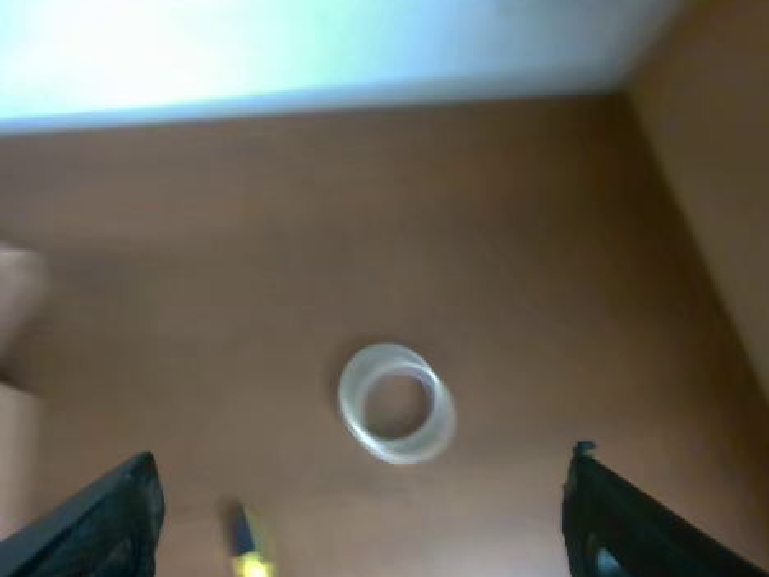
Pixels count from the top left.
Does the white roll at (385, 360) stretch wider than 7 cm?
Yes.
